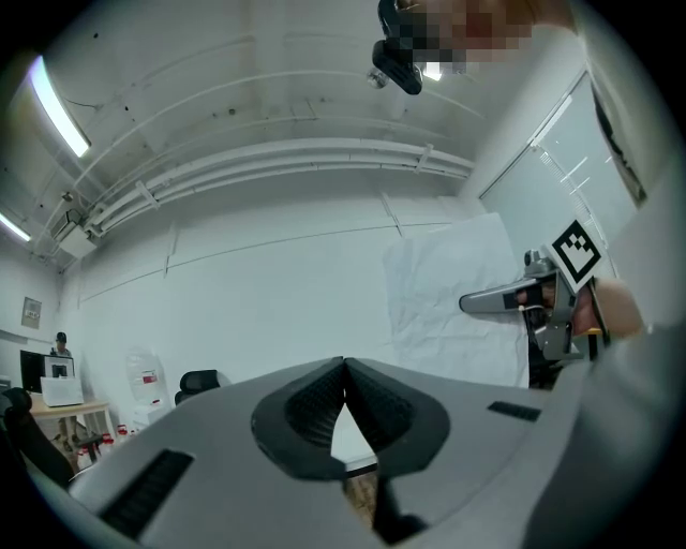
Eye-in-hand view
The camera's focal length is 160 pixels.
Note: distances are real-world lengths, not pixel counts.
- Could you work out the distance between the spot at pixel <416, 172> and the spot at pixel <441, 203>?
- roughly 623 millimeters
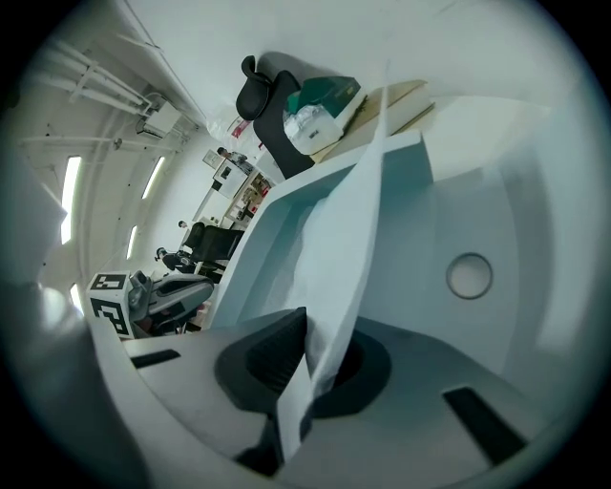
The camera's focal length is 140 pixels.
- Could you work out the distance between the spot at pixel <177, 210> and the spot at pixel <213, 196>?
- roughly 1611 millimeters
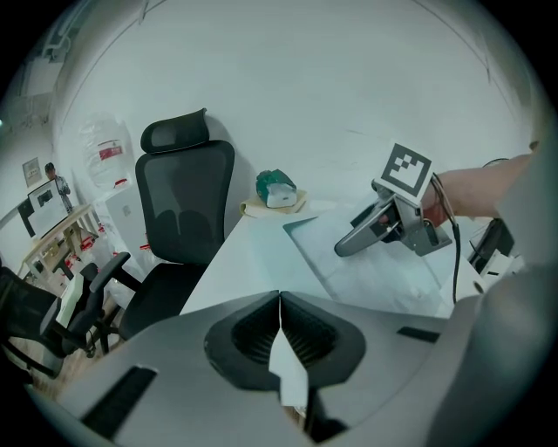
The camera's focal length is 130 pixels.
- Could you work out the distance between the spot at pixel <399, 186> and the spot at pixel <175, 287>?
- roughly 859 millimeters
